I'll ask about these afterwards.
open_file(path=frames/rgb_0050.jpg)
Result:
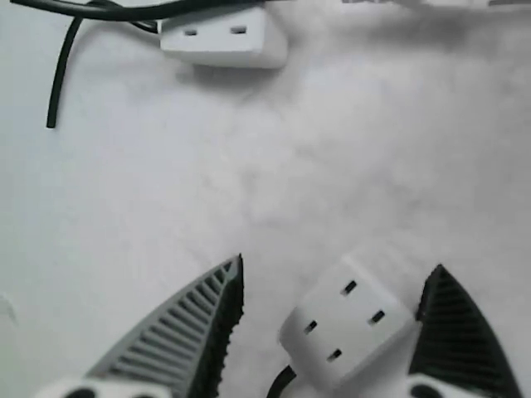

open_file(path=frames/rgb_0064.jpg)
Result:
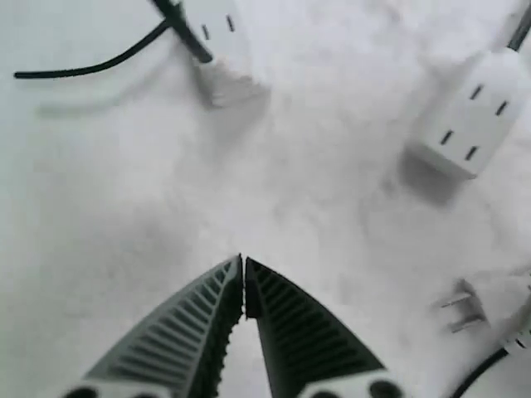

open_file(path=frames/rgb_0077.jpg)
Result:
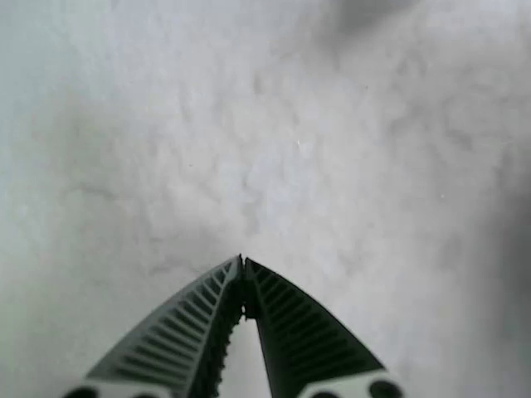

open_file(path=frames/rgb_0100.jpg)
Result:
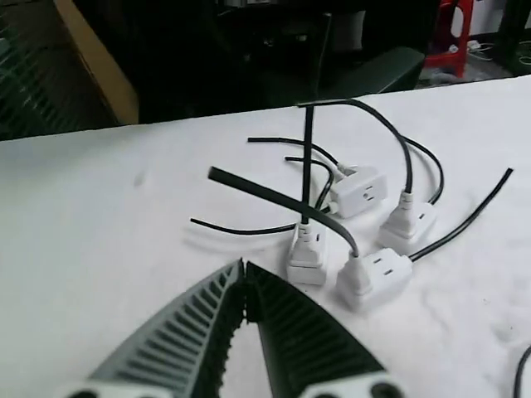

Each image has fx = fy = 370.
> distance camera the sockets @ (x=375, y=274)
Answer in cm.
26.5 cm
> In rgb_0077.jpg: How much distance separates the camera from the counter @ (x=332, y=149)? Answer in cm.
15.0 cm
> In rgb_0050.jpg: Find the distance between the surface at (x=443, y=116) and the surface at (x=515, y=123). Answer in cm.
1.9 cm
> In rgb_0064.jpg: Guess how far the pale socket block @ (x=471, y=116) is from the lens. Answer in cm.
15.8 cm
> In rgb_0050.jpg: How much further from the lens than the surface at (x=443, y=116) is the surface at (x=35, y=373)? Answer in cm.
17.0 cm
